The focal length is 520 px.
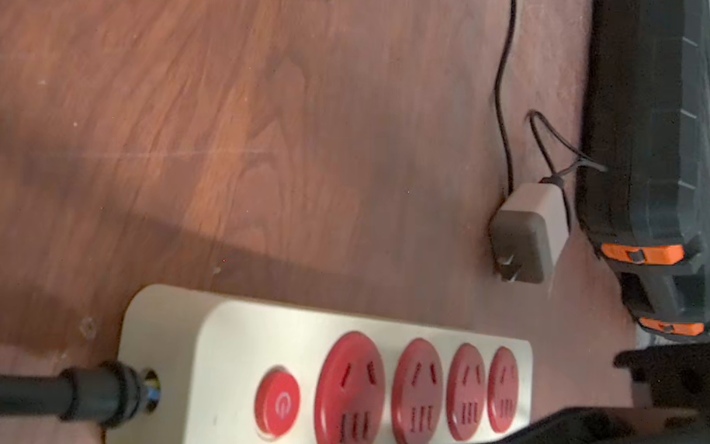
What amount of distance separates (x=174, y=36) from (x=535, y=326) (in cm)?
35.1

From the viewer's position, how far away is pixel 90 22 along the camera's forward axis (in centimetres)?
10.9

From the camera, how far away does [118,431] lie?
11.4cm

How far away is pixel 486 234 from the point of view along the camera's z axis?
1.102ft

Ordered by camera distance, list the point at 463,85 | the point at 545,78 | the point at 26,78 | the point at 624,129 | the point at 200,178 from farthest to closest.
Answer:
the point at 624,129 > the point at 545,78 > the point at 463,85 > the point at 200,178 > the point at 26,78

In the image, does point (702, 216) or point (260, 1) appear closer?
point (260, 1)

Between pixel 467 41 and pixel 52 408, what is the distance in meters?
0.275

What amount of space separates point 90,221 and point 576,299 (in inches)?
18.75

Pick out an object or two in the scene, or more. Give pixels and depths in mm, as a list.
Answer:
- grey adapter [529,239]: 328 mm
- power strip [220,352]: 113 mm

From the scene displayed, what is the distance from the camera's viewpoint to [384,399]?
173mm

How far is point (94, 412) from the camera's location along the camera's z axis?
9.3 cm

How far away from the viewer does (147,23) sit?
0.124 m

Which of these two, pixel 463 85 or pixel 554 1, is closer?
pixel 463 85

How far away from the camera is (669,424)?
20.1 cm

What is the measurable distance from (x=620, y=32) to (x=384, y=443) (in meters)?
0.473

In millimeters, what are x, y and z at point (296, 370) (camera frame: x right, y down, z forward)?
(-16, 35, 136)

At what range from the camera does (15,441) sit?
9.9cm

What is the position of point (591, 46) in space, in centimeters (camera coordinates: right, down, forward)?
(20.7, -15.5, 55.9)
